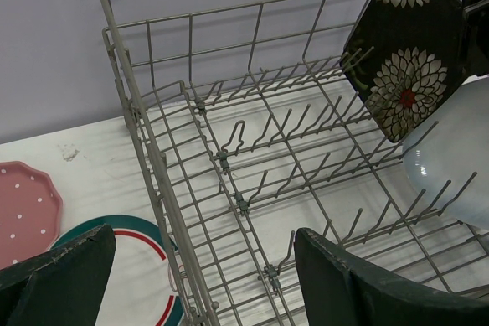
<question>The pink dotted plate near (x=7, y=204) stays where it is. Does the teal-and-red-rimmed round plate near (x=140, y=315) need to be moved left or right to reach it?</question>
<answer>left</answer>
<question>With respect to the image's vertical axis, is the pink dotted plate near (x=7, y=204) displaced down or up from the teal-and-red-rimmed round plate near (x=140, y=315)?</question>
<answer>up</answer>
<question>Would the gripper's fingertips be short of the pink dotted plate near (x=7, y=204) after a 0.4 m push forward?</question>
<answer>No</answer>
